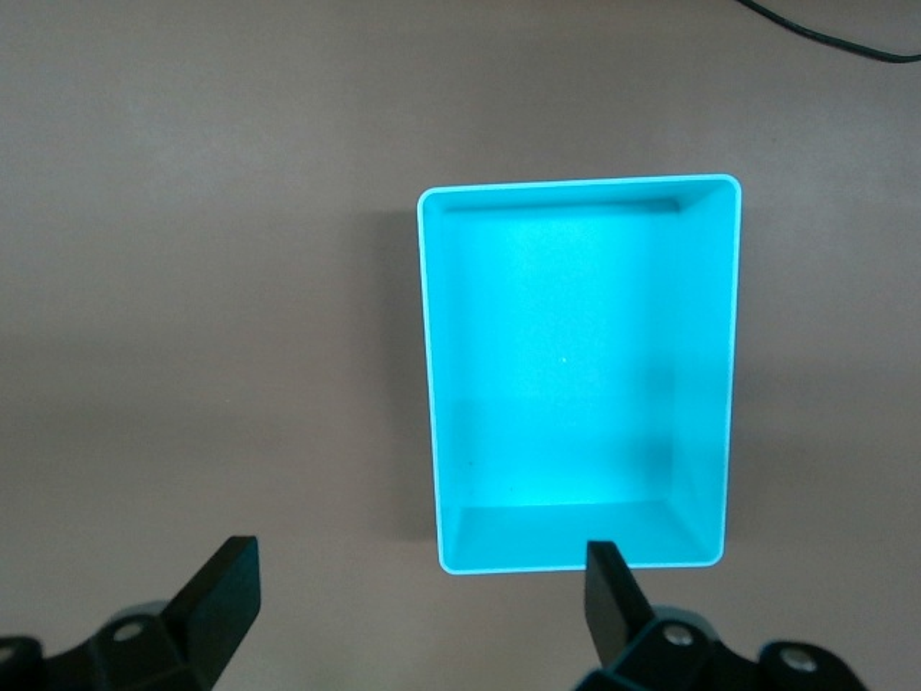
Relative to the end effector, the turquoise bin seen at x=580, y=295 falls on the right.
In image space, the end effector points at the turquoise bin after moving up.
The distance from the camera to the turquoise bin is 53 centimeters.
